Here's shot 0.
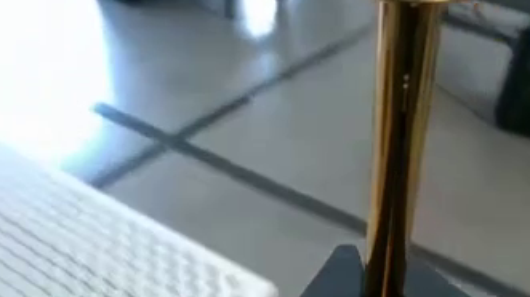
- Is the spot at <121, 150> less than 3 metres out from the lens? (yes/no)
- yes
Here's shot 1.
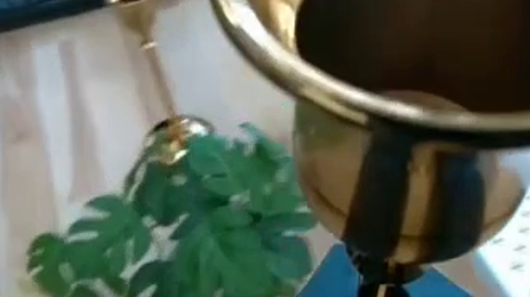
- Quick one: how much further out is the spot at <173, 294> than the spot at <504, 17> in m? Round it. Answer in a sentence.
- Depth difference is 0.2 metres.
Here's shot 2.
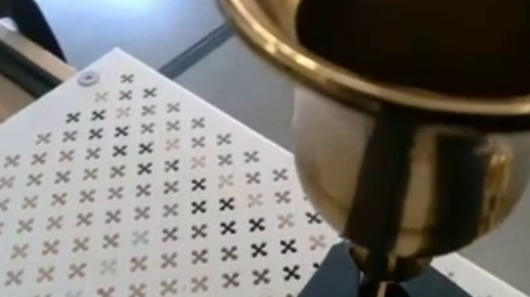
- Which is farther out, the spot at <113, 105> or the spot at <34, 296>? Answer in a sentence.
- The more distant is the spot at <113, 105>.
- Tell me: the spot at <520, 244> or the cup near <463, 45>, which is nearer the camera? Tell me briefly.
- The cup near <463, 45>.
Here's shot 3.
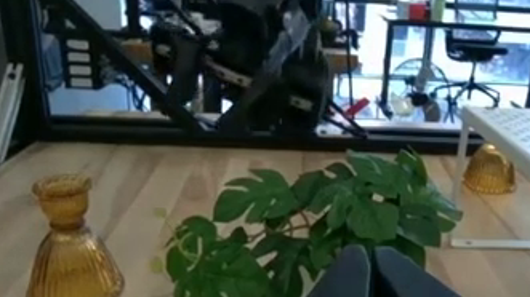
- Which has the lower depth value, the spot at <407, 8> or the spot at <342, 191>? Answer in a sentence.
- It's the spot at <342, 191>.
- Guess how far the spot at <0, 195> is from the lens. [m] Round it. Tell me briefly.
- 0.6 metres, roughly.
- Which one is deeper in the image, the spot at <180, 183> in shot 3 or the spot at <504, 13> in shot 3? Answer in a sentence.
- The farther one is the spot at <504, 13> in shot 3.
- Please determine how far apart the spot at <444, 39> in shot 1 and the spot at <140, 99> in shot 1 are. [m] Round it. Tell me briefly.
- Around 0.5 metres.
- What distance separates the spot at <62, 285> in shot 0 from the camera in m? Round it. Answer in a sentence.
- I'd estimate 0.3 metres.
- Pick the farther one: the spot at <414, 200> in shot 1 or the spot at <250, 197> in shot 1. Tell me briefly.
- The spot at <250, 197> in shot 1, by depth.
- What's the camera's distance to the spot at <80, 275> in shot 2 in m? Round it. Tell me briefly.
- Approximately 0.2 metres.
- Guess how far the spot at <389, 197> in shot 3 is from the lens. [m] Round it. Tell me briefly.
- About 0.3 metres.
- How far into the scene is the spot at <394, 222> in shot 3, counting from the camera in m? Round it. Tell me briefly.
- Looks like 0.3 metres.
